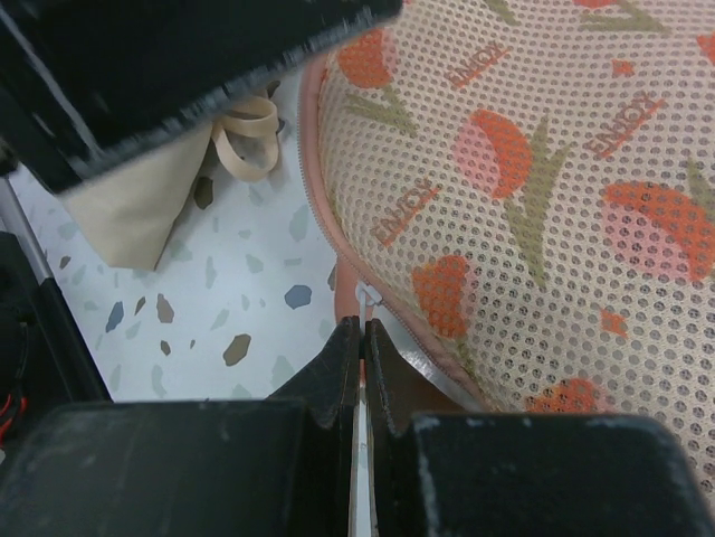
the surface at 612,233 camera range: 129 mm
the surface at 197,294 z-depth: 249 mm
the surface at 127,392 z distance from camera: 259 mm
the surface at 247,47 distance from viewpoint: 84 mm
camera depth of the surface at 280,354: 218 mm
the surface at 606,250 camera range: 128 mm
range to the surface at 217,27: 80 mm
3D distance between the surface at 612,233 and the surface at 217,27: 116 mm
